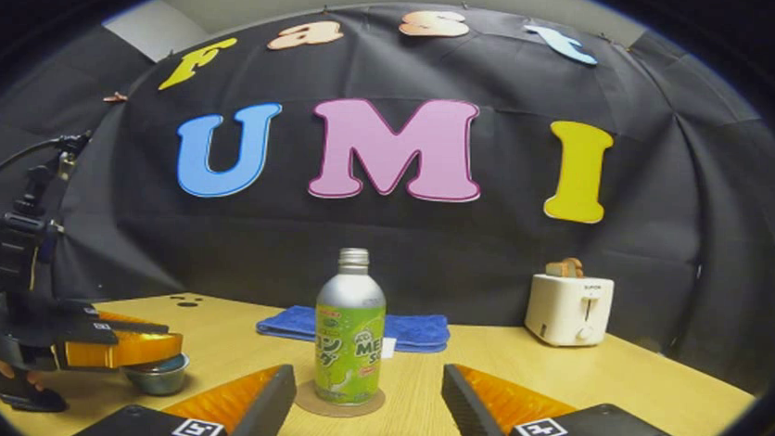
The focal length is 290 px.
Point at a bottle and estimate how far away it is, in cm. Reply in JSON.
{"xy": [349, 333], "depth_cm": 25.0}
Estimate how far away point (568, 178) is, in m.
0.516
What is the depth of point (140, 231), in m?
0.581
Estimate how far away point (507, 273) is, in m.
0.603
